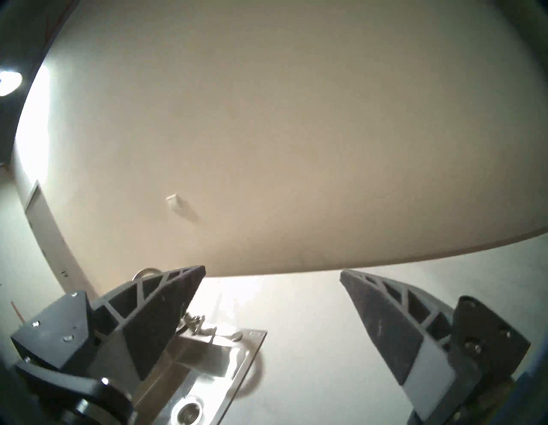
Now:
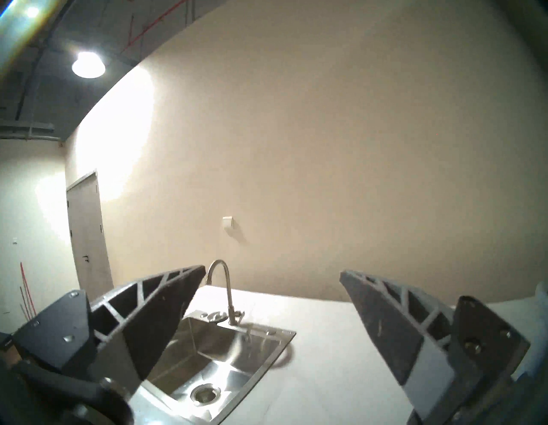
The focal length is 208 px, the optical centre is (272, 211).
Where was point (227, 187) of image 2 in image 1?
[158, 161]
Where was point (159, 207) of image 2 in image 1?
[101, 203]
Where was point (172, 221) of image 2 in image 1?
[118, 215]
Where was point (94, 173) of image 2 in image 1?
[38, 185]
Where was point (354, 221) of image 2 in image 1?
[318, 166]
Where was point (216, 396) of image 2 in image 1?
[199, 413]
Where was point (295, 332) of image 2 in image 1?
[265, 332]
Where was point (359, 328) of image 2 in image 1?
[344, 310]
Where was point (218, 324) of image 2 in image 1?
[181, 334]
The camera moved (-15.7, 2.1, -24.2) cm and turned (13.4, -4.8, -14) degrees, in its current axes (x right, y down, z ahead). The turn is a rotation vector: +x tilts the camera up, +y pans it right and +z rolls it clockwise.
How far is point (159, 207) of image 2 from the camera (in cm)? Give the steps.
Match in image 1: (101, 203)
Lens distortion: too large to triangulate
Depth ≈ 170.2 cm
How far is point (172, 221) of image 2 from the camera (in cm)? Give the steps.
Match in image 1: (118, 215)
Lens distortion: too large to triangulate
Depth ≈ 164.5 cm
